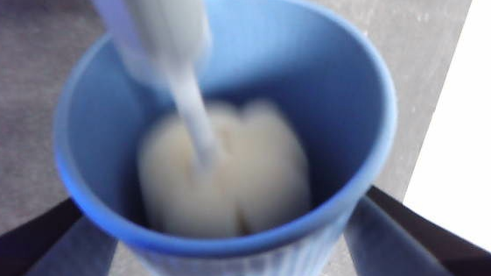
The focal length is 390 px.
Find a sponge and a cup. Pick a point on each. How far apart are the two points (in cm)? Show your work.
Sponge: pixel (227, 168), depth ~ 10.7 cm
Cup: pixel (234, 51), depth ~ 12.4 cm
Offset across the image ~ 3.4 cm
Depth offset = 12.4 - 10.7 = 1.7 cm
Straight-line distance = sqrt(offset across the image**2 + depth offset**2) = sqrt(3.4**2 + 1.7**2) = 3.8 cm
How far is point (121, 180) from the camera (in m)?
0.106
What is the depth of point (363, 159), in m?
0.090
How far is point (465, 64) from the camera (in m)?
0.632
